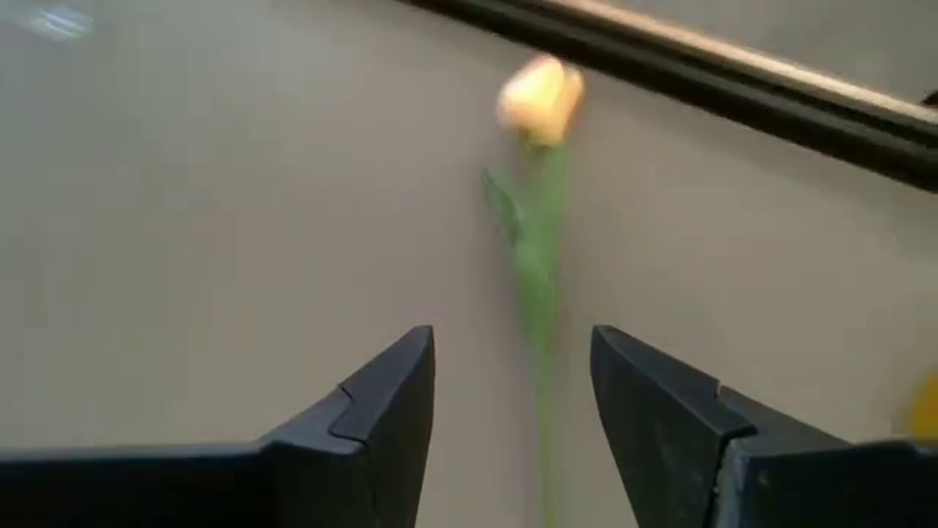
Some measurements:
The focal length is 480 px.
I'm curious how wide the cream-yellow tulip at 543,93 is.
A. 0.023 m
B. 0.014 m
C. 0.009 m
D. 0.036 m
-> D. 0.036 m
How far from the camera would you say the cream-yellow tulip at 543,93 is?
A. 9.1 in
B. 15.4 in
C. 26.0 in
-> A. 9.1 in
